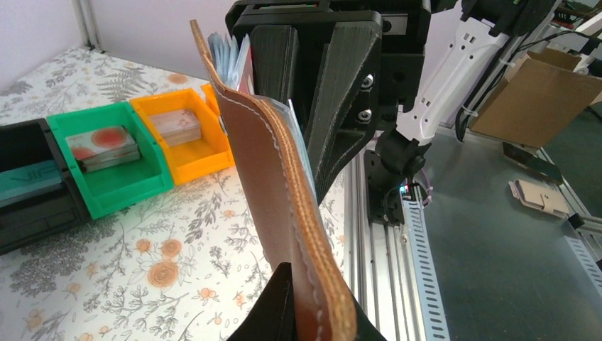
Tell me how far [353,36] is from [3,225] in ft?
1.784

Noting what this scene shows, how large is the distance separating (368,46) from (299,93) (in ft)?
0.116

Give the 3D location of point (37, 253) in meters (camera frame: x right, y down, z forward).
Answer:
(-0.356, 0.112, 0.409)

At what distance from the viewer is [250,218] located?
0.525m

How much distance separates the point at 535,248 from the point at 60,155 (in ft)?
2.835

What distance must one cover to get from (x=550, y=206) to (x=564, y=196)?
116mm

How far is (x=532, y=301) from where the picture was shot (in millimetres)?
532

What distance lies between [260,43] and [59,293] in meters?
0.433

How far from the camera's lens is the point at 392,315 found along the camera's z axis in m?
0.461

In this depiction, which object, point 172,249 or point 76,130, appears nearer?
point 172,249

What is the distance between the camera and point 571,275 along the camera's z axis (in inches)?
23.47

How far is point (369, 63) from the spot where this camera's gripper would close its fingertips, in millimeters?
89

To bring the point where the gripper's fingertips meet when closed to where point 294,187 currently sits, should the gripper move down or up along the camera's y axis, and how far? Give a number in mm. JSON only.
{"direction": "up", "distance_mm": 30}

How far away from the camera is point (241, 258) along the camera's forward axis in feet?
1.547

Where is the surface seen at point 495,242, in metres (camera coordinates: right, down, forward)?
(0.386, 0.146, 0.610)

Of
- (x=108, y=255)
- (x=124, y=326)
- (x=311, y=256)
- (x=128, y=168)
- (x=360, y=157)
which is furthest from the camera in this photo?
(x=360, y=157)

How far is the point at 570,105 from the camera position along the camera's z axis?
31.86 inches

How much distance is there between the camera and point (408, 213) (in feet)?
2.008

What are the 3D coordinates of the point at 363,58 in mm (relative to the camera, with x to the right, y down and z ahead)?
(25, -45, 125)

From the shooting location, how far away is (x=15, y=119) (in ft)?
1.822

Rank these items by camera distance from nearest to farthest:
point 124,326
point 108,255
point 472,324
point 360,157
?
point 124,326 < point 108,255 < point 472,324 < point 360,157

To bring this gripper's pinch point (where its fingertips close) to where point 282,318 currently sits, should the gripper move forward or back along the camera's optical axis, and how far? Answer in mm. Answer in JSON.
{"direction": "back", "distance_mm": 34}

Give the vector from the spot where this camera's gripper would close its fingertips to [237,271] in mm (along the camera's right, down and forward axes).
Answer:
(-98, 117, 361)

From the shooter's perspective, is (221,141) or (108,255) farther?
(221,141)

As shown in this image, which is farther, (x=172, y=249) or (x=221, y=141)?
(x=221, y=141)

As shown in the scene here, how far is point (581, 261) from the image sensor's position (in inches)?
24.75

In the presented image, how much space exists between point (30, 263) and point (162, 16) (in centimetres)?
61.0
